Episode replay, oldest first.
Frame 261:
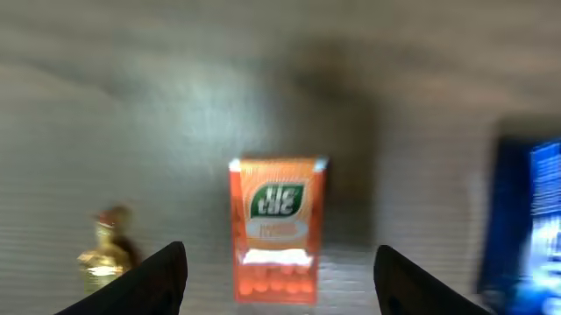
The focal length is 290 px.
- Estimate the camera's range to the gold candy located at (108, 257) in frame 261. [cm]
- 12.5 cm
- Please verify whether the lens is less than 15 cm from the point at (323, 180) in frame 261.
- Yes
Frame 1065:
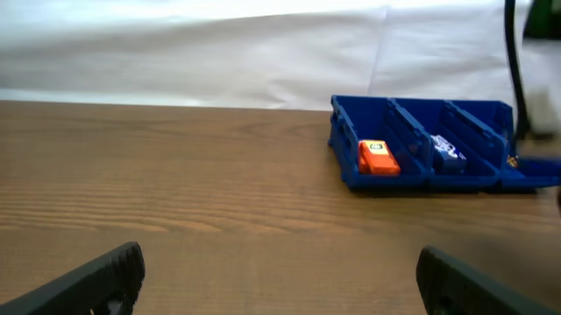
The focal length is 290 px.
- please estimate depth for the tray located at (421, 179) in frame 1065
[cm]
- 36.5 cm
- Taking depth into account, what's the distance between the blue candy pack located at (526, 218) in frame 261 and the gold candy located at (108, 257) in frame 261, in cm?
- 16.9 cm
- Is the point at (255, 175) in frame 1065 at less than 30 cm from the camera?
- No
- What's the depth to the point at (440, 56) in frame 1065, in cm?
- 54.6 cm
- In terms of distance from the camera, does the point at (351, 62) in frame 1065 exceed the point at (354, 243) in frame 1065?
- Yes
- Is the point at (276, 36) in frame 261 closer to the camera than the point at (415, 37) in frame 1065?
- Yes
